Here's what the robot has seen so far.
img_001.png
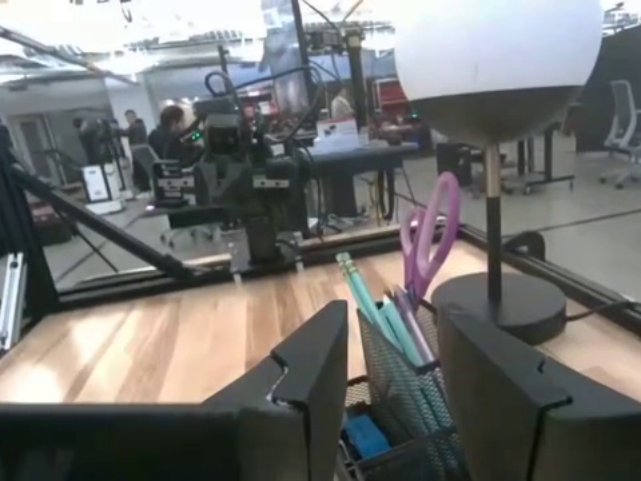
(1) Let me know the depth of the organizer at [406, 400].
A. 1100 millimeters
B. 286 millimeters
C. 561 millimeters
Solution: B.
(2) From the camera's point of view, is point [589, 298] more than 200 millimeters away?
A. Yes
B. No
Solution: A.
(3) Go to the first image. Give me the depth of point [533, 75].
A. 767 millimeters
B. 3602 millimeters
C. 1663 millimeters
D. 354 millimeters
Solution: D.
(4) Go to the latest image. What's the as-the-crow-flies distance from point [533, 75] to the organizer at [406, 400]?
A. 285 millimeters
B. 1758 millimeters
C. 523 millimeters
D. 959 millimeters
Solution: A.
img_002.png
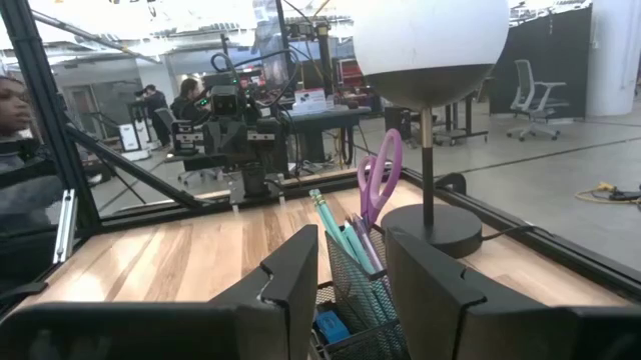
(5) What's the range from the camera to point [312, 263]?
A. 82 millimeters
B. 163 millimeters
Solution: A.
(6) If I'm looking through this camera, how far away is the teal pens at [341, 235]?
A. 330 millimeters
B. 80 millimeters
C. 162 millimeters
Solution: A.
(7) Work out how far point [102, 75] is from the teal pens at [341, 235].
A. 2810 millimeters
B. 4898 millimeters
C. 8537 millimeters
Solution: B.
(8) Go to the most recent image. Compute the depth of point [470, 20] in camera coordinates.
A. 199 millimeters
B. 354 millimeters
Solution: B.
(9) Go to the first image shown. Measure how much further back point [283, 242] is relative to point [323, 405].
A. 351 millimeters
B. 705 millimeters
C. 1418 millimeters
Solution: B.
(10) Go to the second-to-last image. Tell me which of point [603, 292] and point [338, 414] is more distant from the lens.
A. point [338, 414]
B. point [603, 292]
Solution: B.
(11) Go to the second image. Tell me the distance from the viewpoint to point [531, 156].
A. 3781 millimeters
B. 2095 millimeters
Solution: A.
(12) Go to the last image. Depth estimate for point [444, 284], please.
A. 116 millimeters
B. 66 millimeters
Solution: B.
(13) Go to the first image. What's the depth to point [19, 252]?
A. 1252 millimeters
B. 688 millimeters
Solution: B.
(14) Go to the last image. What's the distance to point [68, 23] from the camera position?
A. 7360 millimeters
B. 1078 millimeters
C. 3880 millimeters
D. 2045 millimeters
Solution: C.
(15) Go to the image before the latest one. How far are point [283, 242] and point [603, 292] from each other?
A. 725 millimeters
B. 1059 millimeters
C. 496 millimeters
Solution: C.
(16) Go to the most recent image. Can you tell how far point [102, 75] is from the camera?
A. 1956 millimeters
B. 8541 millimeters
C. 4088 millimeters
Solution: C.
